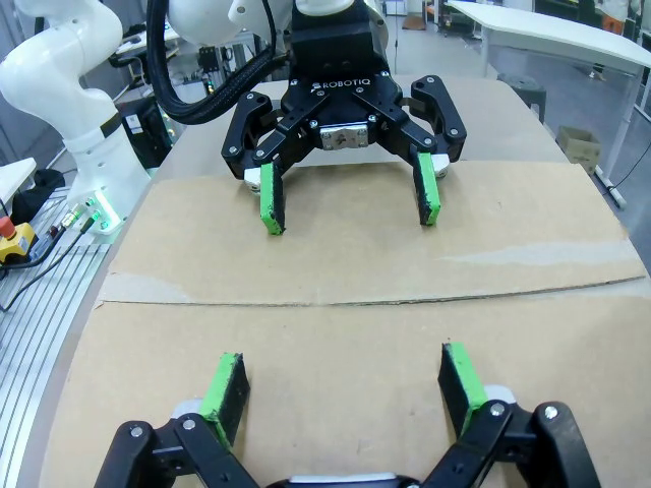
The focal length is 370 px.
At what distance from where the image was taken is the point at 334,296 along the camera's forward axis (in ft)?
0.625

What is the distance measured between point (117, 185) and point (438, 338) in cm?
60.8

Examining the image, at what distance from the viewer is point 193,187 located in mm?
271

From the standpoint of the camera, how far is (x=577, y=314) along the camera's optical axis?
15.2cm

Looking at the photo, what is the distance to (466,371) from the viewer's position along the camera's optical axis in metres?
0.112

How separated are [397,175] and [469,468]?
216 millimetres

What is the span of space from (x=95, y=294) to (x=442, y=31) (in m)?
4.941

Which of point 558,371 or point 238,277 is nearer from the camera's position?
point 558,371

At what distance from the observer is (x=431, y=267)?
0.659 ft

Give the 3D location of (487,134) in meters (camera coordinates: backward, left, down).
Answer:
(-0.483, -0.233, -0.169)

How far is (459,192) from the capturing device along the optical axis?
243mm

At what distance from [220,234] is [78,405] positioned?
13.6cm

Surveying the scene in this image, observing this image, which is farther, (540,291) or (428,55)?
(428,55)

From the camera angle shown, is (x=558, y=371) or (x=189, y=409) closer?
(x=189, y=409)

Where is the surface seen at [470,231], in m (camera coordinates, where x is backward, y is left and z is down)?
(-0.218, -0.089, -0.013)

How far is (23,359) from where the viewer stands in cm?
43.8

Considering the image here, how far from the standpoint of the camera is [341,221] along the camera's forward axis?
0.727 ft
